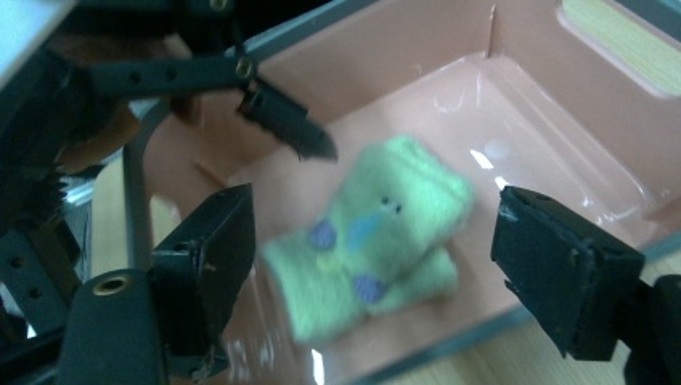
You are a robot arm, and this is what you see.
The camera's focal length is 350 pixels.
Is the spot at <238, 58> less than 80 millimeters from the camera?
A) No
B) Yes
A)

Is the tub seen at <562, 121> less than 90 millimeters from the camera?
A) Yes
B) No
B)

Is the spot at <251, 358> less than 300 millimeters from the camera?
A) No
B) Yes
B)

